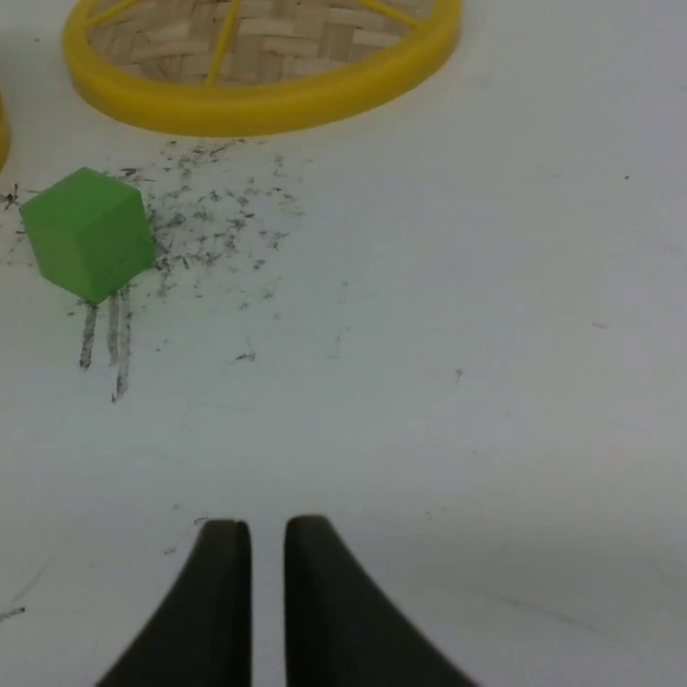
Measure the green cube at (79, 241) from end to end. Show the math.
Actual span ≈ 4.9 cm
Endpoints: (38, 266), (143, 203)
Apparent span = sqrt((143 - 38)^2 + (266 - 203)^2) = 122 px
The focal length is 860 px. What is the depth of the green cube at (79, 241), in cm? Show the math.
Depth = focal length * actual span / apparent span = 860 * 4.9 / 122 = 34.5 cm
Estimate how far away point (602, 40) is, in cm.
43.8
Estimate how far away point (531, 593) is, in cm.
22.4
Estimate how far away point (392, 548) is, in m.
0.239
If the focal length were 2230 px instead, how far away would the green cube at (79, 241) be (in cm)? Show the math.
Depth = focal length * actual span / apparent span = 2230 * 4.9 / 122 = 89.6 cm
